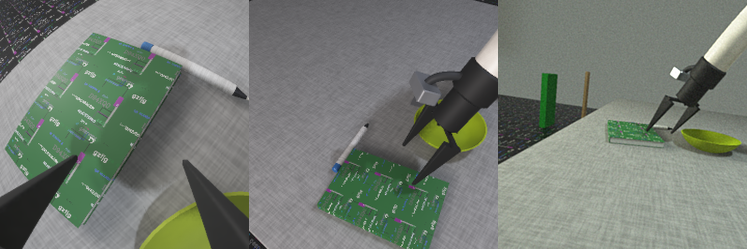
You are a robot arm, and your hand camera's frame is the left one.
horizontal and vertical gripper correction for the book near 92,119: Left: 4.0 centimetres, then up: 3.2 centimetres
remaining stroke from the gripper tips to the marker near 197,71: 5.0 centimetres
Up/down (gripper camera) from the gripper's centerline to the marker near 197,71: Up
the marker near 197,71 sideways distance from gripper: Right: 7.4 centimetres
